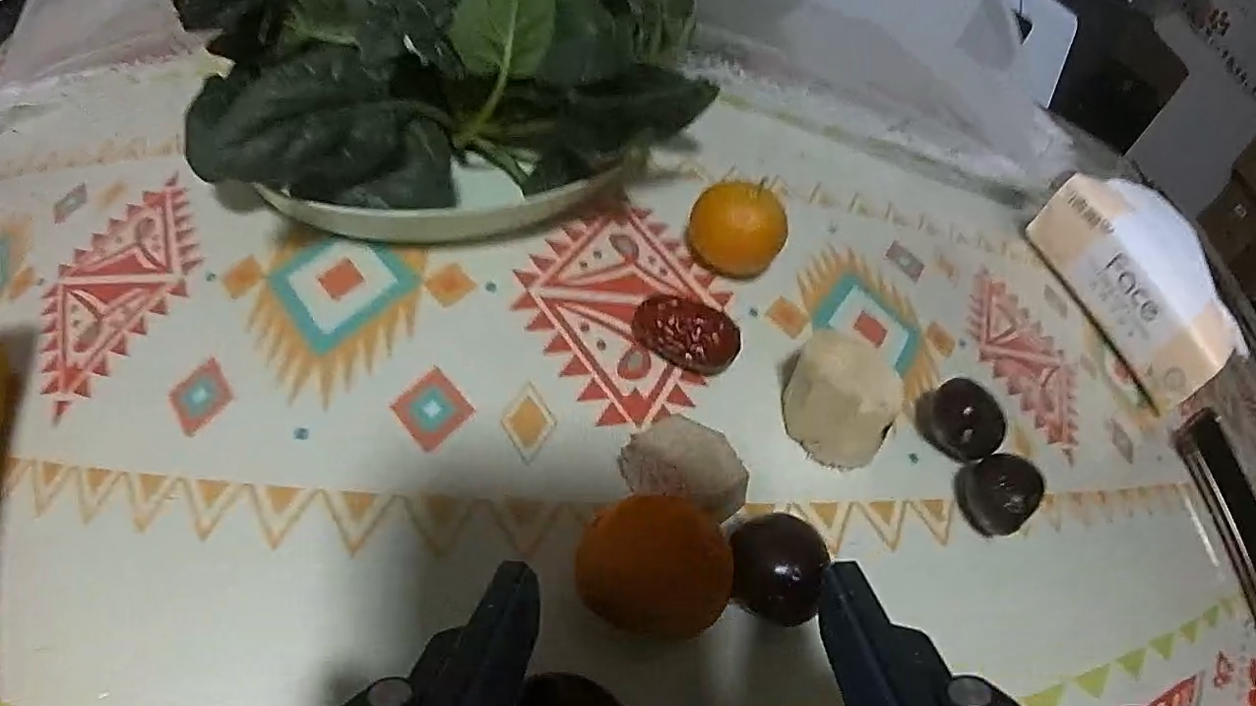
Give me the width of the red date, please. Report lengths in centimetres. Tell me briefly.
Something like 2.0cm.
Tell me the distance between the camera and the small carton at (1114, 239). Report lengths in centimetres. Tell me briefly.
Roughly 25.8cm.
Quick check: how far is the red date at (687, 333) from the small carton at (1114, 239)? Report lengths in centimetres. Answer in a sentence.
I get 26.1cm.
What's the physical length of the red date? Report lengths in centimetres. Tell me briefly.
3.2cm, roughly.
